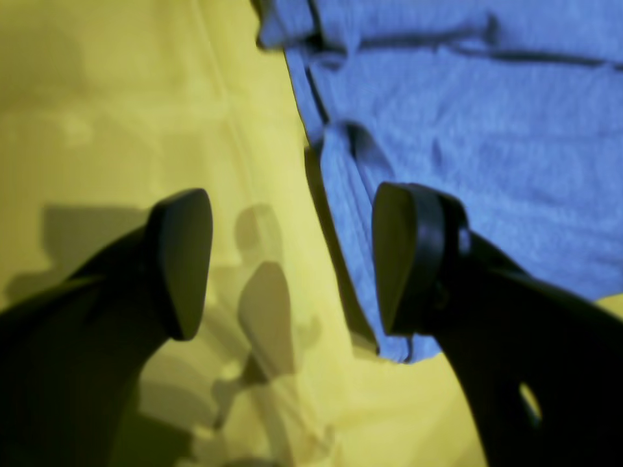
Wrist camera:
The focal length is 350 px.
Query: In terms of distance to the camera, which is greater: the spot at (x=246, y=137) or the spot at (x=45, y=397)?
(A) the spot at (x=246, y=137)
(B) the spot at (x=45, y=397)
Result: A
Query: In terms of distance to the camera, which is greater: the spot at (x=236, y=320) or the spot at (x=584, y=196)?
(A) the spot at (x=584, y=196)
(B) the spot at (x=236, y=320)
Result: A
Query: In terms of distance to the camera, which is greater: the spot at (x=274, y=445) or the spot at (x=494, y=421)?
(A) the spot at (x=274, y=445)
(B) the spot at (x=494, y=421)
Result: A
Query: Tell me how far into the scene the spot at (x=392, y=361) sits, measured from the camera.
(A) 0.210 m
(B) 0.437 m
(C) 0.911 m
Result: A
